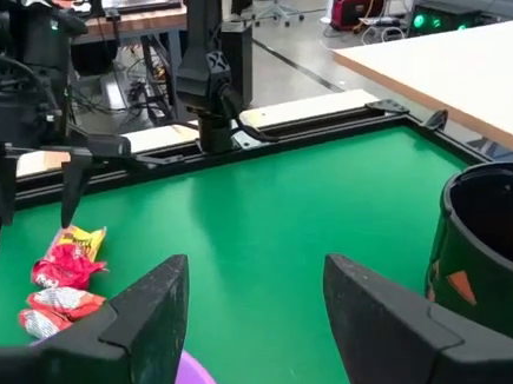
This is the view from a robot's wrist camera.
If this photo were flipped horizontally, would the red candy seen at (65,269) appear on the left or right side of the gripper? Right
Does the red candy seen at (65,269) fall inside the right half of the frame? No
